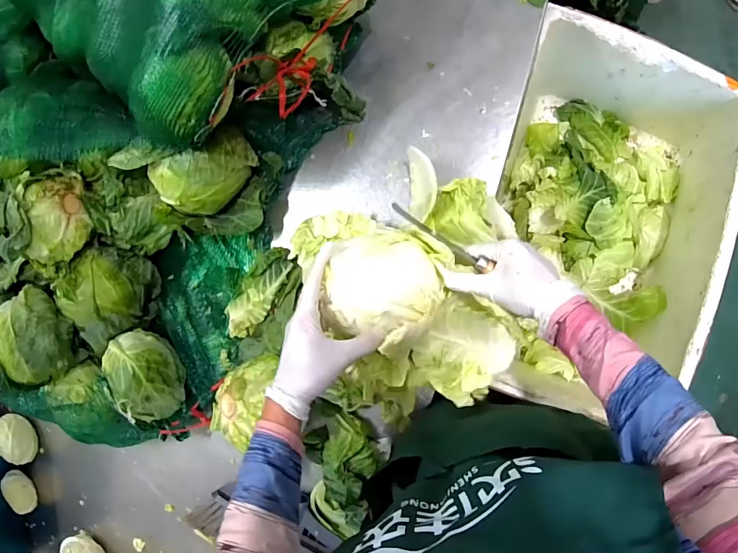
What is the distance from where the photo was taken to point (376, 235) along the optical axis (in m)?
0.471

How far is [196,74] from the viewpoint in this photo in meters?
0.422

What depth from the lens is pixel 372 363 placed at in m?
0.507

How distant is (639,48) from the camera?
1.979 ft

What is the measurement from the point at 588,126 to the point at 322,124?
65.2 centimetres

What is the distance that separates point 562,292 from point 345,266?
21.4cm

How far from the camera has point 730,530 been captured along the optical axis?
0.174m

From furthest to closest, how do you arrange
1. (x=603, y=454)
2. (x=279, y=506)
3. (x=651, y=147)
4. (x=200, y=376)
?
(x=651, y=147)
(x=200, y=376)
(x=603, y=454)
(x=279, y=506)

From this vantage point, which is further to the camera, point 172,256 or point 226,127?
point 172,256

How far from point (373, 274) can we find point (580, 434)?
0.950ft

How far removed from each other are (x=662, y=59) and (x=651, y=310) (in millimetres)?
475

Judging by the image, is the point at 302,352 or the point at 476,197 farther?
the point at 476,197

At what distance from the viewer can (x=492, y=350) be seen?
0.531 metres

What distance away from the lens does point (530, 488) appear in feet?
0.767

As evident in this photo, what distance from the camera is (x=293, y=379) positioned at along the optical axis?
413 mm

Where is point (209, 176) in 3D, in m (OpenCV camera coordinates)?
(-0.208, -0.129, 0.541)

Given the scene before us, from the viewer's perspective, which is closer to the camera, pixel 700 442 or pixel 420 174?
pixel 700 442

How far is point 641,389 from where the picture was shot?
1.012ft

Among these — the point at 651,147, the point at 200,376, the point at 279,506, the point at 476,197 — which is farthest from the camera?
the point at 651,147

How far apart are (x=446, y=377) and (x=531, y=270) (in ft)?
0.616

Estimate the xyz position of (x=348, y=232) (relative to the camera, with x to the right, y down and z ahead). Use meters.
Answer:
(-0.026, -0.057, 0.571)

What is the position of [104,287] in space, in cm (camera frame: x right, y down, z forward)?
(-39.1, 1.2, 57.0)

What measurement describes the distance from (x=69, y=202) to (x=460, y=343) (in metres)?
0.575
